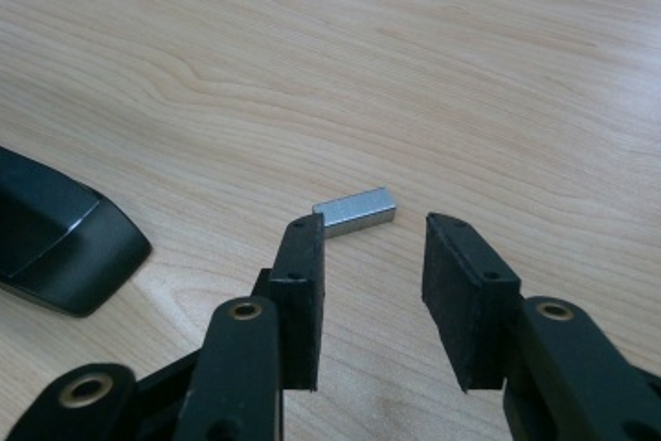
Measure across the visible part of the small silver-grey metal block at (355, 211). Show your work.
Real size ≈ 1.5 cm
Endpoints: (351, 195), (360, 229)
Apparent size = √((360 − 351)² + (229 − 195)²) = 35 px
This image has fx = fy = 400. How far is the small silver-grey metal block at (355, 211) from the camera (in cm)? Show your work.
Depth = focal length × real size / apparent size = 400 × 1.5 / 35 = 17.1 cm
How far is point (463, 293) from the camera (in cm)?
7.8
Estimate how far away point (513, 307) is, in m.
0.073
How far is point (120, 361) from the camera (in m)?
0.142
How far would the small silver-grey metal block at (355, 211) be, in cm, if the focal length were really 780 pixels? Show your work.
Depth = focal length × real size / apparent size = 780 × 1.5 / 35 = 33.4 cm
